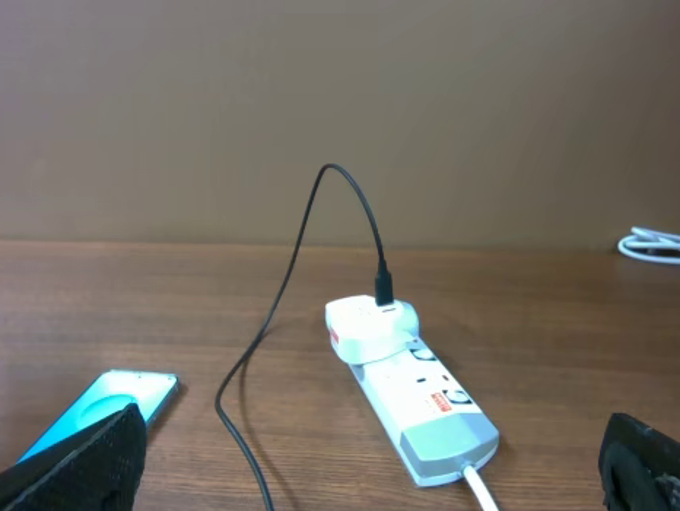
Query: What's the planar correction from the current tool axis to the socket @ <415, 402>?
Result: It's 0.028m right and 0.158m down in the gripper's frame.
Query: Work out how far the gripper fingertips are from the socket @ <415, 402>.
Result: About 0.250m from the socket @ <415, 402>.
